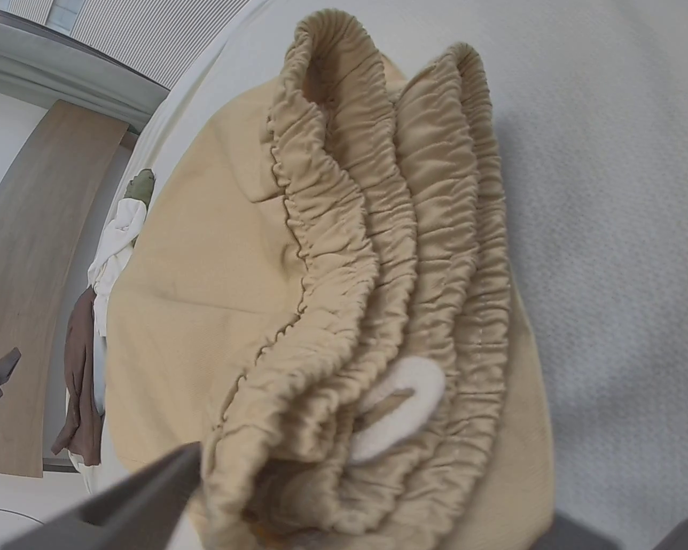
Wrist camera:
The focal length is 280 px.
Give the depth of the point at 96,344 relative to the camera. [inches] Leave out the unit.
13.1

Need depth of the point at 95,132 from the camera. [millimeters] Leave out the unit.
874

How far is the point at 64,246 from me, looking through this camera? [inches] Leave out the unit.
27.2

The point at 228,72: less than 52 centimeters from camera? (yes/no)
yes

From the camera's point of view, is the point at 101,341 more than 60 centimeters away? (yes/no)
no

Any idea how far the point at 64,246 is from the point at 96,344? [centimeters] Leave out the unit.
72.2

